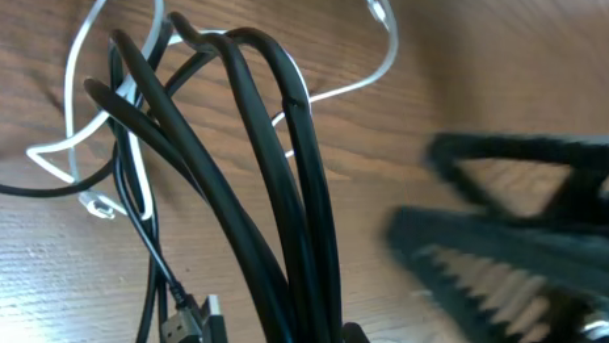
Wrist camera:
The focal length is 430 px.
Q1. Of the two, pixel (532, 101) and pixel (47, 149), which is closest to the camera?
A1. pixel (47, 149)

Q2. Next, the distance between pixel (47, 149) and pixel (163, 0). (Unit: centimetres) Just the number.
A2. 10.9

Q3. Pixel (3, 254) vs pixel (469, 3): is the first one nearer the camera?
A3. Yes

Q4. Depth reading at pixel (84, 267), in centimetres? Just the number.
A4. 25.6

